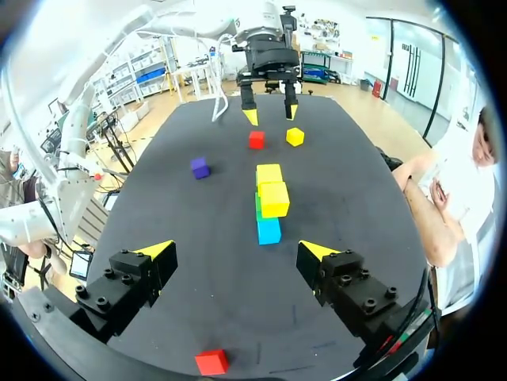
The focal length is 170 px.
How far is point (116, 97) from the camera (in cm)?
311.0
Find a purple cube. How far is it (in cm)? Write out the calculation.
Location: (199, 168)
Endpoints: (196, 158), (204, 177)
Span in pixels = sqrt((204 - 196)^2 + (177 - 158)^2) = 21 px
Real span ≈ 4.2 cm
Distance = focal length * real span / span in pixels = 170 * 4.2 / 21 = 34.0 cm
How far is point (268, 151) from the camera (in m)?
0.38
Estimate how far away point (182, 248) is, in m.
0.24
